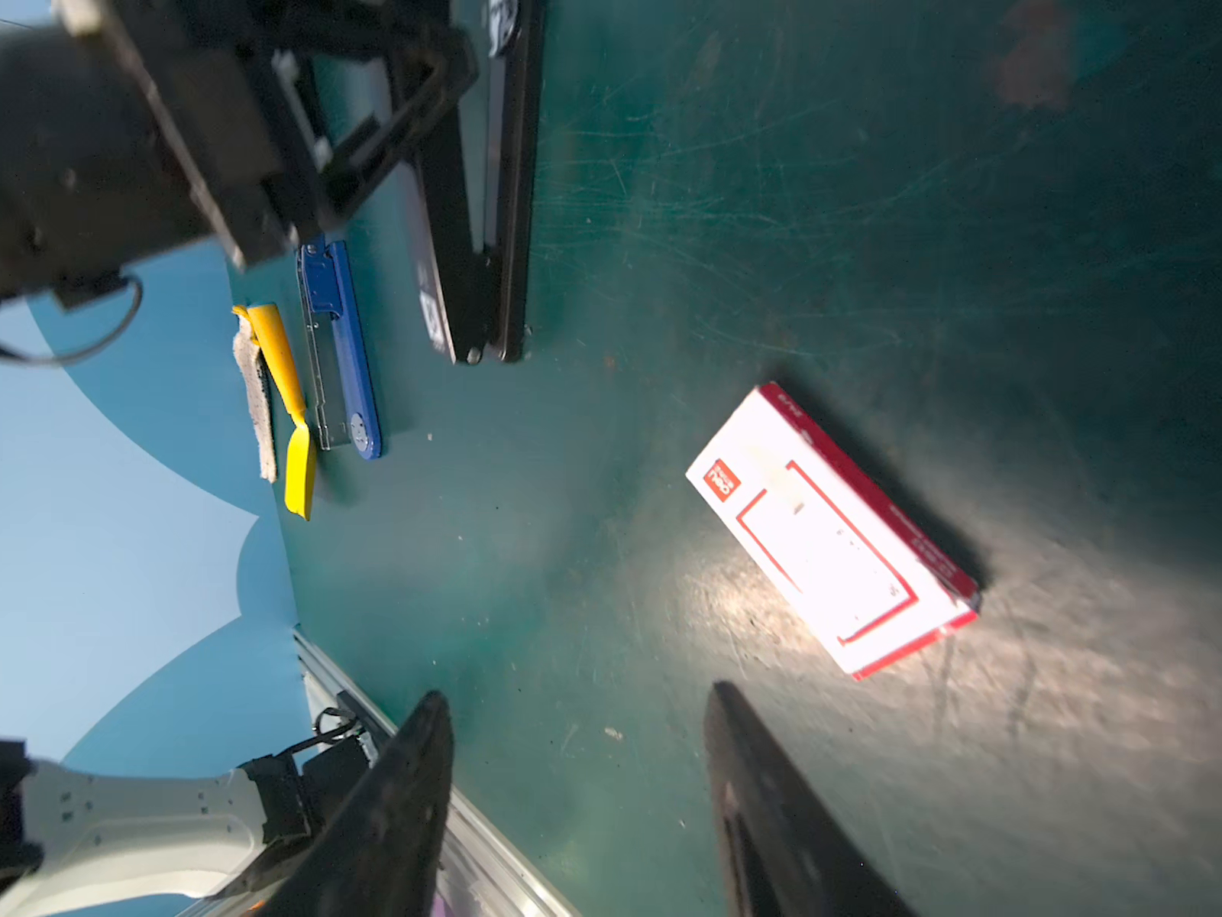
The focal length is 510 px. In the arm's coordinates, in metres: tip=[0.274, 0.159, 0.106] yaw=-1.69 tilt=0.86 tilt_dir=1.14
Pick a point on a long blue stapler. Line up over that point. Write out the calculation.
Long blue stapler: pixel (322, 262)
Going straight down, the gripper lands at: (778, 560)
Gap right in the image ~ -0.342 m
Gap up in the image ~ 0.091 m
Image right, in the arm's axes = (cos(yaw), sin(yaw)) = (cos(-1.69), sin(-1.69)) = (-0.119, -0.993)
Image up, in the arm's axes = (-sin(yaw), cos(yaw)) = (0.993, -0.119)
Move = gap right * image right + gap up * image up = -0.342 * (-0.119, -0.993) + 0.091 * (0.993, -0.119) = (0.131, 0.329) m
Target = tip + move = (0.274, 0.159) + (0.131, 0.329) = (0.405, 0.488) m
Length of the move = sqrt(0.131**2 + 0.329**2) = 0.354 m
Lined up already (within 0.02 m)? 0.354 >= 0.02, so no
